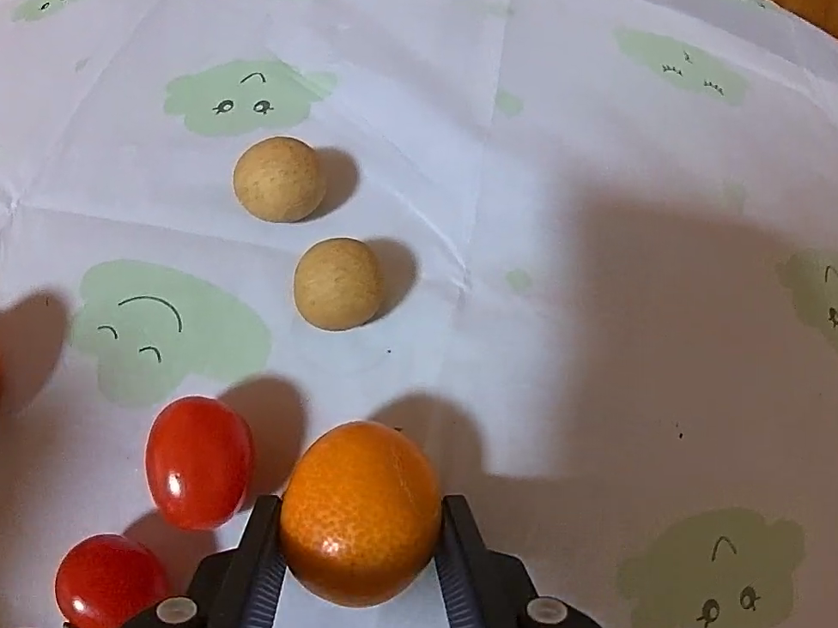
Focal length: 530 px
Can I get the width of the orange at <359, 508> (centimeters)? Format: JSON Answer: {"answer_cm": 3.3}
